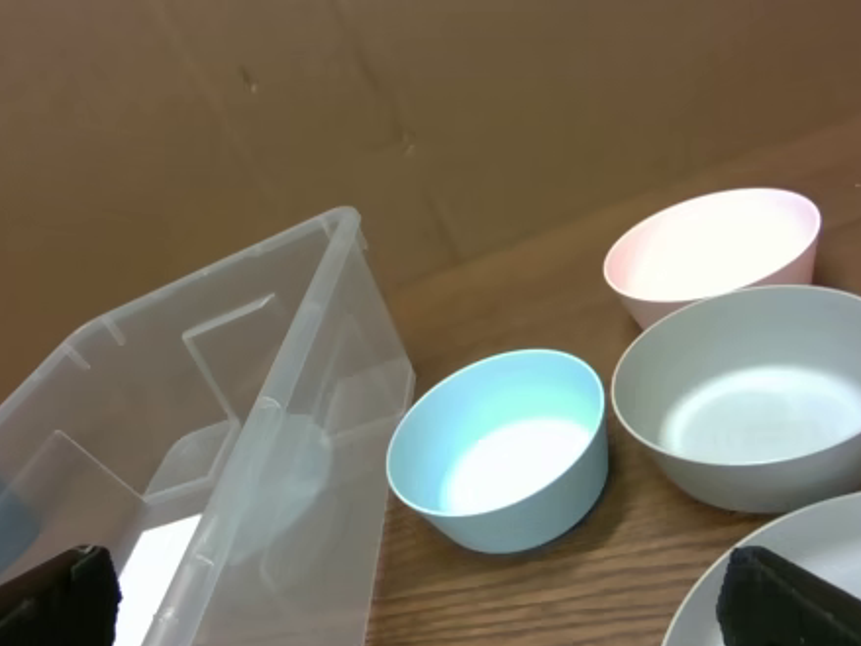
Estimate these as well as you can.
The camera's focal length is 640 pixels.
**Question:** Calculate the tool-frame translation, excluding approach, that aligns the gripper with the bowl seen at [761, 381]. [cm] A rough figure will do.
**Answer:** 18 cm right, 8 cm down

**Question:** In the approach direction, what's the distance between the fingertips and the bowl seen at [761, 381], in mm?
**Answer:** 223 mm

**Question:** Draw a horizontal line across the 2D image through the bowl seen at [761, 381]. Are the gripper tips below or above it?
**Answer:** below

